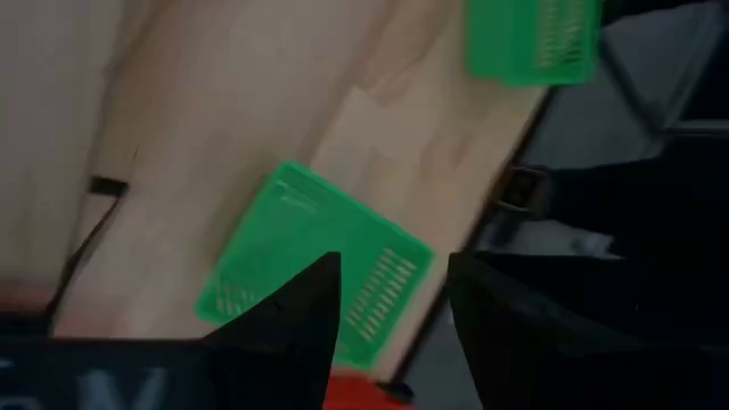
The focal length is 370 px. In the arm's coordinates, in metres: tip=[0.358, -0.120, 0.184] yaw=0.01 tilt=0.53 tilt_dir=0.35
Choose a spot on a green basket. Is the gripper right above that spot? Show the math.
Green basket: at (530, 35)
Going straight down, the gripper lands at: (265, 198)
Gap right in the image ≈ 0.281 m
Gap up in the image ≈ 0.144 m
Image right, in the arm's axes = (cos(yaw), sin(yaw)) = (cos(0.01), sin(0.01)) = (1.000, 0.010)
Image up, in the arm's axes = (-sin(yaw), cos(yaw)) = (-0.010, 1.000)
Move = gap right × image right + gap up × image up = 0.281 × (1.000, 0.010) + 0.144 × (-0.010, 1.000) = (0.280, 0.147) m
Goal = tip + move = (0.358, -0.120) + (0.280, 0.147) = (0.638, 0.027) m
Length of the move = √(0.280² + 0.147²) = 0.316 m
Lined up (within 0.02 m)? 0.316 ≥ 0.02, so no
